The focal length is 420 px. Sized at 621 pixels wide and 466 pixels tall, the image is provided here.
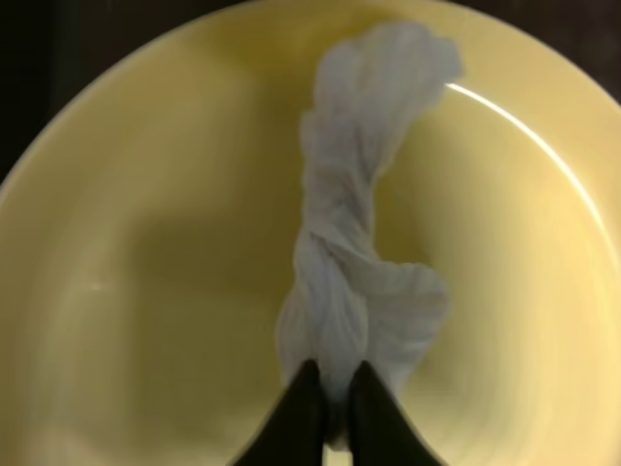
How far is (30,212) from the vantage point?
0.306 ft

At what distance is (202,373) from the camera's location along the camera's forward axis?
11.1cm

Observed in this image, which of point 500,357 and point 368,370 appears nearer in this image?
point 368,370

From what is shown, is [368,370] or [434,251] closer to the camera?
[368,370]

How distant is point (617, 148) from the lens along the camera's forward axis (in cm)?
10.8

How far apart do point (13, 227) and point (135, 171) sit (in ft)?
0.099

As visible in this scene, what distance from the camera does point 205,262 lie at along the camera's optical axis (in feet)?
0.370

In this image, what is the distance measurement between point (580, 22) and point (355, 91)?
0.086 m

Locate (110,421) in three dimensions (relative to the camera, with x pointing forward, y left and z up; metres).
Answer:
(0.108, 0.050, -0.047)

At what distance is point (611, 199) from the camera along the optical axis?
0.112 meters

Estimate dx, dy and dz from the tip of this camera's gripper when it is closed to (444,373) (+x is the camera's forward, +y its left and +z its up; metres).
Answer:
(0.023, -0.035, -0.006)

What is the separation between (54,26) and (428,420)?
0.476 ft

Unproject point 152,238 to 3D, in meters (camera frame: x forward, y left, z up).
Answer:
(0.111, 0.041, -0.002)

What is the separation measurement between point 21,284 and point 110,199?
0.027m

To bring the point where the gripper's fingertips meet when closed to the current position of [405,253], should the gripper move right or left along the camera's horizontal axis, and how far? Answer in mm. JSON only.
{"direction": "right", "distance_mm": 24}

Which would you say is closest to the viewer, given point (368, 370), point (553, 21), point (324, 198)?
point (368, 370)

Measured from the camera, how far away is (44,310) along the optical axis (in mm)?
102

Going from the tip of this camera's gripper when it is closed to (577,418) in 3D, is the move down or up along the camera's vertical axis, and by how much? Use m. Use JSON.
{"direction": "down", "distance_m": 0.020}

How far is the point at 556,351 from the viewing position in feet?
0.386

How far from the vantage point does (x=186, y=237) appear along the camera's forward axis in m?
0.113

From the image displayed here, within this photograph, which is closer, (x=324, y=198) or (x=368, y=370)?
(x=368, y=370)

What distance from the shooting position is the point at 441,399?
11.8 cm

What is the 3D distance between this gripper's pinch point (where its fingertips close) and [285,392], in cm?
2.1

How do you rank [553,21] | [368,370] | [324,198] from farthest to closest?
[553,21], [324,198], [368,370]

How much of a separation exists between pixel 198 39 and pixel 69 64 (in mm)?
38

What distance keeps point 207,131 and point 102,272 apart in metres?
0.045

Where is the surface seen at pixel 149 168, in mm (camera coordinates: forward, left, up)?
(112, 42, 17)
